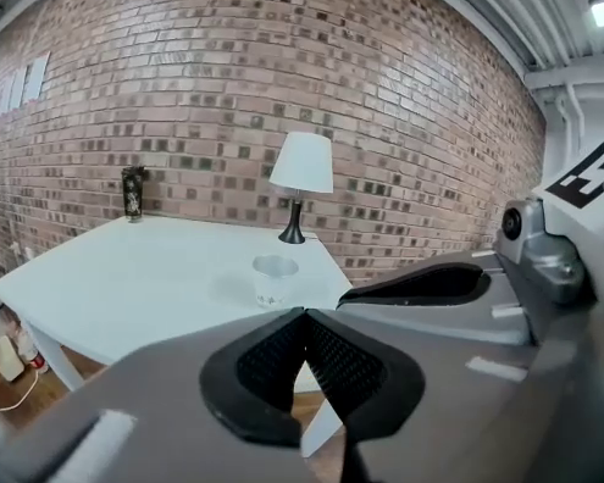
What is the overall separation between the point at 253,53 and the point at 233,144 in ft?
1.272

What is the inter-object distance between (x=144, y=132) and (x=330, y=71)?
0.797 m

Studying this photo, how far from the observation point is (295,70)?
0.539 meters

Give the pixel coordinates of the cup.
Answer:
[276,277]

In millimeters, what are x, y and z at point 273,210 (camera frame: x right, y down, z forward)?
(-115, -126, 733)

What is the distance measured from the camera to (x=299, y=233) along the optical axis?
0.660 meters

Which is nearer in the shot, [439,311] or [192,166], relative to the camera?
[439,311]

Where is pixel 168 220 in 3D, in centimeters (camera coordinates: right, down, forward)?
(-52.5, -7.4, 63.1)

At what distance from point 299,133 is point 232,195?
0.360m

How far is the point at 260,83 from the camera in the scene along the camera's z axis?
21.32 inches

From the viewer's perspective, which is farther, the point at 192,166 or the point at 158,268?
the point at 192,166

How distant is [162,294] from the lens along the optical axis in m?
0.292

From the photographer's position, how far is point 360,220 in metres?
0.818

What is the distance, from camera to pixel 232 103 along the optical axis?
1.814ft

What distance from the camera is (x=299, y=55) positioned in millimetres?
516

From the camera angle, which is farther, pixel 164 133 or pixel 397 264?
pixel 397 264

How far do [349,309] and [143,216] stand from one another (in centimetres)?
85.4

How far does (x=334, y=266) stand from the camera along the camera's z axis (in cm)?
52.5
